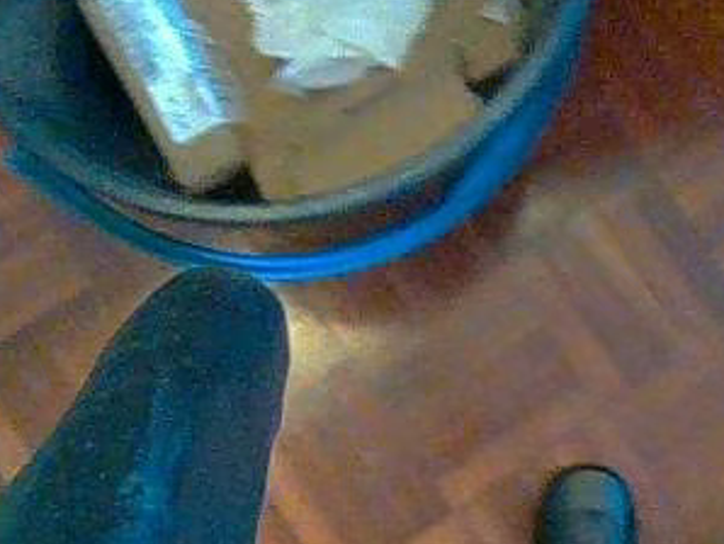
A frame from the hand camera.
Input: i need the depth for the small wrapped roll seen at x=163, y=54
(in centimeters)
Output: about 53.1 cm
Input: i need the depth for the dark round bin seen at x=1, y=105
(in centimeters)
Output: about 43.2 cm
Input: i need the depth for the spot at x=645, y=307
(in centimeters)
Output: about 65.1 cm
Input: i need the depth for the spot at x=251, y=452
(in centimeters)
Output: about 8.8 cm
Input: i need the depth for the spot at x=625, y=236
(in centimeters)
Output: about 65.9 cm
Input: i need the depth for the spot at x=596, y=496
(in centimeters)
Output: about 62.3 cm
